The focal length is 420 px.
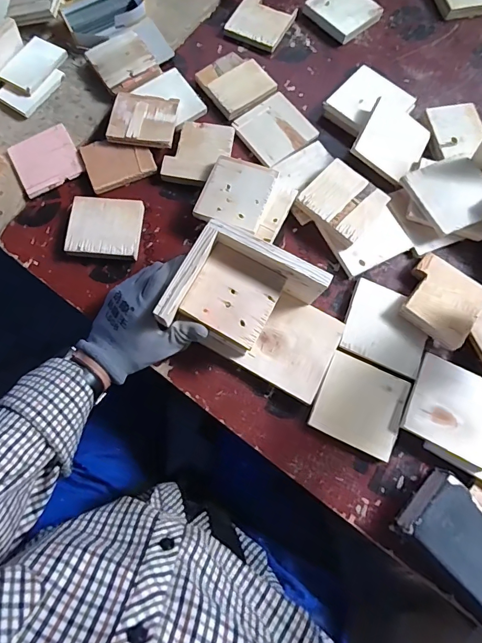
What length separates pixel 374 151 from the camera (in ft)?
1.775

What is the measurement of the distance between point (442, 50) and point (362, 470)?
605mm

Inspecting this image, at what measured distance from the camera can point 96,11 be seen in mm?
555

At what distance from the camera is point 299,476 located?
49.8cm

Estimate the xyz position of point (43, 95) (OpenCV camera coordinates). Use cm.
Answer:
(-29.2, -33.4, 53.9)

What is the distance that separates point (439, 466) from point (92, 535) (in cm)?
36.9

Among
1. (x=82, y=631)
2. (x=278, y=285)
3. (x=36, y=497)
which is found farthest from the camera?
(x=278, y=285)

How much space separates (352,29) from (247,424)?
0.581 metres

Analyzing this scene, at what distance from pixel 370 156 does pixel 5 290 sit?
1014 mm

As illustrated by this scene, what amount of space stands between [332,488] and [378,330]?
0.596 ft

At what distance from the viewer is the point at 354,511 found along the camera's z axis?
501 millimetres

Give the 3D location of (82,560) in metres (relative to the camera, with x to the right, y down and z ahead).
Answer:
(-0.117, 0.167, 0.318)

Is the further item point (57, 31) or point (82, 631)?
point (57, 31)

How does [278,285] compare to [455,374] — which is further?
[455,374]

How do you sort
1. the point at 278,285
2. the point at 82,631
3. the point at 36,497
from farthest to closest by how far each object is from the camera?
1. the point at 278,285
2. the point at 36,497
3. the point at 82,631

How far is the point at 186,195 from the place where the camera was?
54.0 centimetres

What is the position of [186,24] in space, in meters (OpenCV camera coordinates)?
(-0.086, -0.473, 0.590)

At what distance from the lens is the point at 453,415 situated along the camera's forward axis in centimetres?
50.7

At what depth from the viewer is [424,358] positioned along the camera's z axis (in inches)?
20.65

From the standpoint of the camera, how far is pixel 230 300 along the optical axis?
18.05 inches

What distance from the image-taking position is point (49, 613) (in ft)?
0.914

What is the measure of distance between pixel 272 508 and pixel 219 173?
1.465 ft

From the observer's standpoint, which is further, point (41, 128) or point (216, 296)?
point (41, 128)
